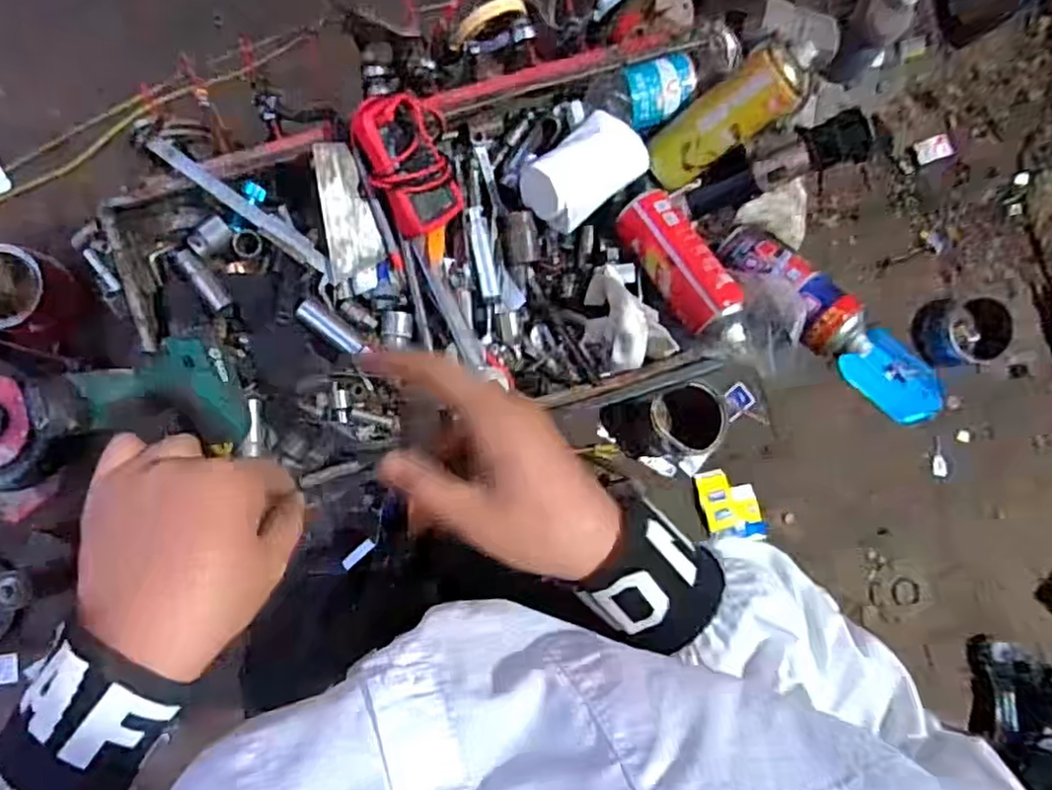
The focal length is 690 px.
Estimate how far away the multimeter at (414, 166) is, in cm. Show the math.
Endpoints: (382, 95), (440, 228)
Actual size ≈ 15.4 cm
Size in the image = √((440 - 382)² + (228 - 95)²) = 145 px
Depth = focal length × actual size / size in the image = 690 × 15.4 / 145 = 73.3 cm
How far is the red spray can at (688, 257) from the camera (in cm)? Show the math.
Endpoints: (629, 200), (738, 343)
Actual size ≈ 19.3 cm
Size in the image = √((738 - 629)² + (343 - 200)²) = 180 px
Depth = focal length × actual size / size in the image = 690 × 19.3 / 180 = 74.0 cm
